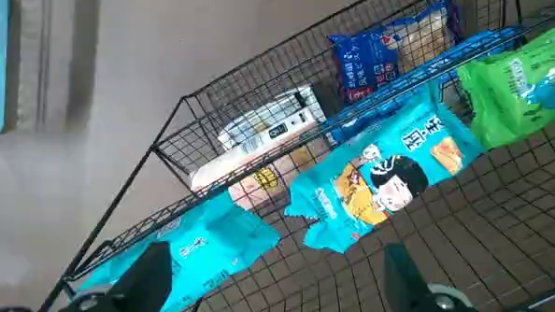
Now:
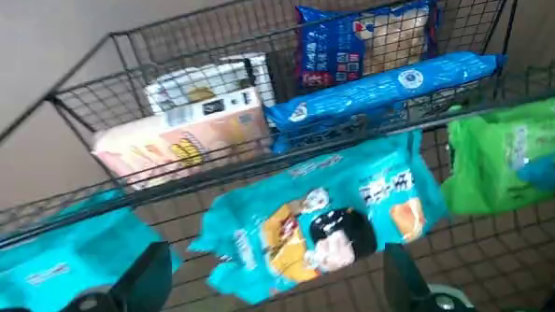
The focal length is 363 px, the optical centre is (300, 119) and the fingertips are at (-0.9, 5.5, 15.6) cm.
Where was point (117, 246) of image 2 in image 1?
[233, 226]
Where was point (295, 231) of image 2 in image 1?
[360, 180]
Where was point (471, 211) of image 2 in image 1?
[502, 143]
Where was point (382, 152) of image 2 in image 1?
[411, 107]
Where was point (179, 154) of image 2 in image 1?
[259, 180]
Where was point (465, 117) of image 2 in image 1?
[467, 64]
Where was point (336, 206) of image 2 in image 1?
[387, 156]
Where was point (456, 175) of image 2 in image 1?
[479, 115]
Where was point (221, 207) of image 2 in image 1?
[301, 178]
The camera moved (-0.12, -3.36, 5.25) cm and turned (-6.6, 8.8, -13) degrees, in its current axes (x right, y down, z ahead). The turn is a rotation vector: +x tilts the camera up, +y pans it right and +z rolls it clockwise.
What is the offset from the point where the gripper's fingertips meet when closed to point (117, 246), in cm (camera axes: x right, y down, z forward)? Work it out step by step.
Match in image 1: (233, 226)
Lens distortion: small
Without the rotation = (233, 226) rotated by (6.6, -8.8, 13) degrees = (158, 162)
Disparity in y = 162 - 246 = -84 px
Pixels from centre = 162 - 119 = 43 px
Depth = (focal length × move down - pixels from centre × move ahead) / disparity = (363 × (-3.36) - 43 × 5.25) / (-84) = (-1219.68 - 225.75) / (-84) = -1445.43 / (-84) = 17.2 cm
Right of the camera = (x - centre x) × depth / focal length = (117 - 300) × 17.2 / 363 = -8.7 cm
Down from the camera = (y - centre y) × depth / focal length = (246 - 119) × 17.2 / 363 = 6.0 cm
Offset = (right, down, depth) - fingertips = (-8.7, 6.0, 17.2) - (-0.9, 5.5, 15.6) = (-7.8, 0.5, 1.6) cm
Between the fingers? no
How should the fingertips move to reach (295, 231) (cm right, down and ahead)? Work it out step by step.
Match in image 1: (360, 180)
Lens distortion: small
Without the rotation = (360, 180) rotated by (6.6, -8.8, 13) degrees = (294, 143)
Disparity in y = 143 - 231 = -88 px
Pixels from centre = 143 - 119 = 24 px
Depth = (focal length × move down - pixels from centre × move ahead) / disparity = (363 × (-3.36) - 24 × 5.25) / (-88) = (-1219.68 - 126) / (-88) = -1345.68 / (-88) = 15.3 cm
Right of the camera = (x - centre x) × depth / focal length = (295 - 300) × 15.3 / 363 = -0.2 cm
Down from the camera = (y - centre y) × depth / focal length = (231 - 119) × 15.3 / 363 = 4.7 cm
Offset = (right, down, depth) - fingertips = (-0.2, 4.7, 15.3) - (-0.9, 5.5, 15.6) = (0.7, -0.8, -0.3) cm
Between the fingers? yes
